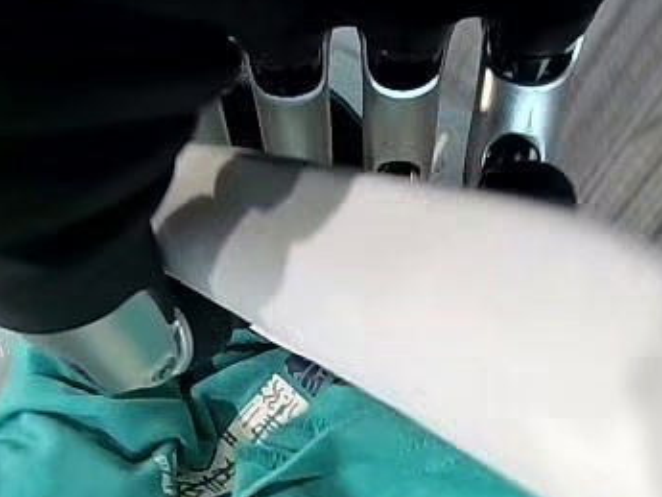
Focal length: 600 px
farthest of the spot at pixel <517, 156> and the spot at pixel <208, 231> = The spot at pixel <517, 156>.
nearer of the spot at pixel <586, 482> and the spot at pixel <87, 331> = The spot at pixel <586, 482>.
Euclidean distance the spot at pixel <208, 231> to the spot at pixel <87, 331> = 22 mm.
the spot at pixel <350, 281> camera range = 75 mm.
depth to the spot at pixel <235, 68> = 70 mm.
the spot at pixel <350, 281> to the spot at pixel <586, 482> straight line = 35 mm.
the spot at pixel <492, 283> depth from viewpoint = 67 mm.
